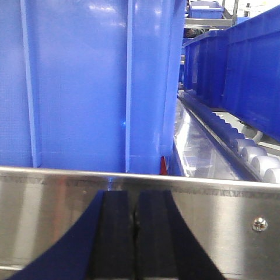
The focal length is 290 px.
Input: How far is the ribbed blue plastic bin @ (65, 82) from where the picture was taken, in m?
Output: 0.210 m
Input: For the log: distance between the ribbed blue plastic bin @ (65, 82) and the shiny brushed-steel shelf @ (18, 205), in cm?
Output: 9.2 cm
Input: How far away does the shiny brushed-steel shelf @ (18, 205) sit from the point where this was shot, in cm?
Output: 19.6 cm
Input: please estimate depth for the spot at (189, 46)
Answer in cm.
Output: 82.3 cm
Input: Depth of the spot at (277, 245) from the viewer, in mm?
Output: 201 mm
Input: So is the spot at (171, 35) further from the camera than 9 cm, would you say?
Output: yes
